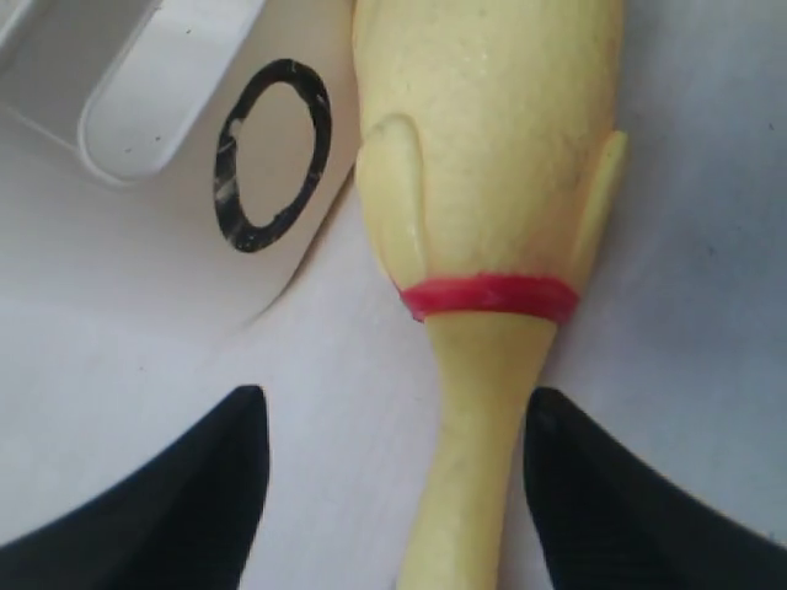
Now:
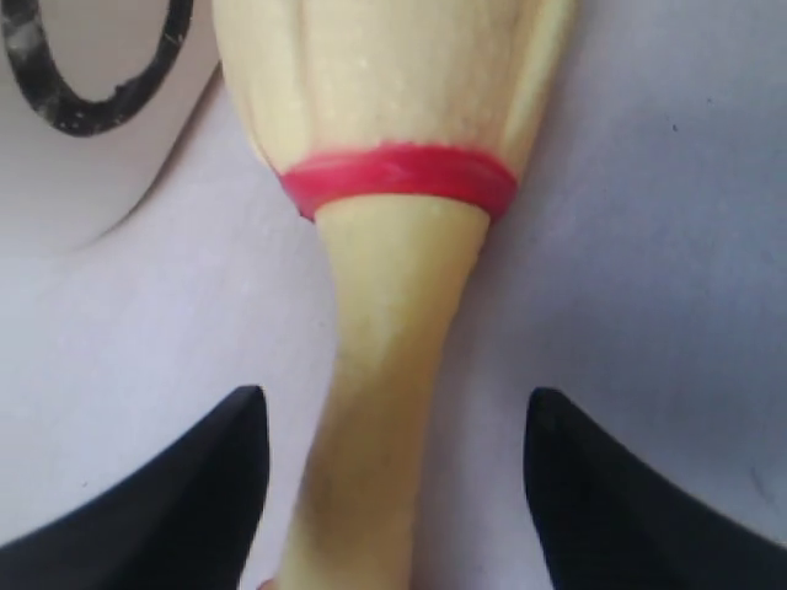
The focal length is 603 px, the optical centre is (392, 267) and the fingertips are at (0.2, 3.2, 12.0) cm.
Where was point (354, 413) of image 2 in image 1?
[452, 474]
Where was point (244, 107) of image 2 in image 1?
[375, 241]
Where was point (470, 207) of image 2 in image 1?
[542, 320]
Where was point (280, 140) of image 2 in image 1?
[403, 268]
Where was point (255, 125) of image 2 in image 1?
[384, 255]
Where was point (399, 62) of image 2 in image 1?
[490, 218]
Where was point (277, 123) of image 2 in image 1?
[401, 255]
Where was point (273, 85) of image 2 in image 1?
[400, 229]
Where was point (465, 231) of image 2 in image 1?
[538, 338]
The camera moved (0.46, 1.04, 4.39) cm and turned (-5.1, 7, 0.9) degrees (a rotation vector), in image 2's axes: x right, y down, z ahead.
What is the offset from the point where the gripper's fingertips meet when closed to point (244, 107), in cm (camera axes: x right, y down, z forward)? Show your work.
Match in image 1: (375, 241)
Lens distortion: small
With the camera's turn undone = (375, 241) rotated by (5.1, -7, -0.9) degrees = (299, 187)
Disparity in y = 187 - 107 = 80 px
Pixels from centre = 187 - 267 = -80 px
Depth = (focal length * move down - pixels from centre * move ahead) / disparity = (603 * 1.04 - (-80) * 4.39) / 80 = (627.12 - (-351.2)) / 80 = 978.32 / 80 = 12.2 cm
Right of the camera = (x - centre x) * depth / focal length = (244 - 392) * 12.2 / 603 = -3.0 cm
Down from the camera = (y - centre y) * depth / focal length = (107 - 267) * 12.2 / 603 = -3.2 cm
Offset = (right, down, depth) - fingertips = (-3.0, -3.2, 12.2) - (0.2, 3.2, 12.0) = (-3.2, -6.4, 0.2) cm
Between the fingers? no
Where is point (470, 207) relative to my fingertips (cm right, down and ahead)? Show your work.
Match in image 1: (542, 320)
Lens distortion: small
With the camera's turn undone = (542, 320) rotated by (5.1, -7, -0.9) degrees = (466, 264)
Disparity in y = 264 - 207 = 57 px
Pixels from centre = 264 - 267 = -3 px
Depth = (focal length * move down - pixels from centre * move ahead) / disparity = (603 * 1.04 - (-3) * 4.39) / 57 = (627.12 - (-13.17)) / 57 = 640.29 / 57 = 11.2 cm
Right of the camera = (x - centre x) * depth / focal length = (470 - 392) * 11.2 / 603 = 1.4 cm
Down from the camera = (y - centre y) * depth / focal length = (207 - 267) * 11.2 / 603 = -1.1 cm
Offset = (right, down, depth) - fingertips = (1.4, -1.1, 11.2) - (0.2, 3.2, 12.0) = (1.2, -4.3, -0.8) cm
Between the fingers? no
